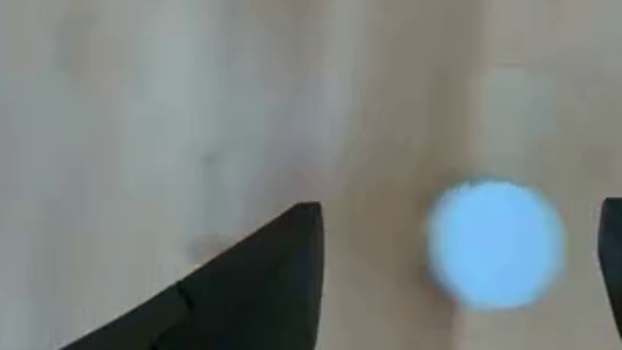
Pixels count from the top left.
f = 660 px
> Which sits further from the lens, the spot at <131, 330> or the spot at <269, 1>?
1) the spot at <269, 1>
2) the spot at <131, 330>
1) the spot at <269, 1>
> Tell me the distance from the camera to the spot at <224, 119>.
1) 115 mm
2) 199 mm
2) 199 mm
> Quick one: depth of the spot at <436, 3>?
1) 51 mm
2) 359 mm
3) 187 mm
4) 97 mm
3) 187 mm
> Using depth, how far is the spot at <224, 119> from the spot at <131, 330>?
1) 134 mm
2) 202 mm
1) 134 mm
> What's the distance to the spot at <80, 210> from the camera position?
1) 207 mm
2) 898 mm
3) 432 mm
1) 207 mm
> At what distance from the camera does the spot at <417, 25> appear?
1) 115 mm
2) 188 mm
2) 188 mm
